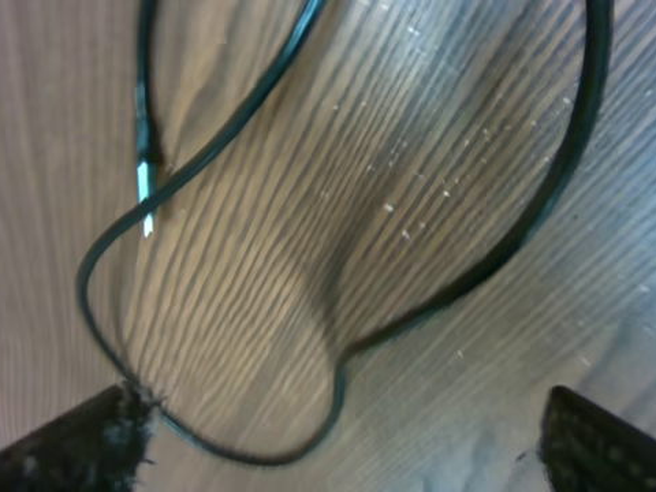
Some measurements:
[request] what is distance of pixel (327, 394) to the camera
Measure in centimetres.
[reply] 20.3 cm
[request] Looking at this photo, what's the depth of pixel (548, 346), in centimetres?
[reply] 15.2 cm
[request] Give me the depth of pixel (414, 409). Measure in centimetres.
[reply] 18.8 cm
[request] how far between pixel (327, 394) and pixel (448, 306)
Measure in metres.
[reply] 0.077 m
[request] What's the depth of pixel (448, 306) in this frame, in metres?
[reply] 0.160 m
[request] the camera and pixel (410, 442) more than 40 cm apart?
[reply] No
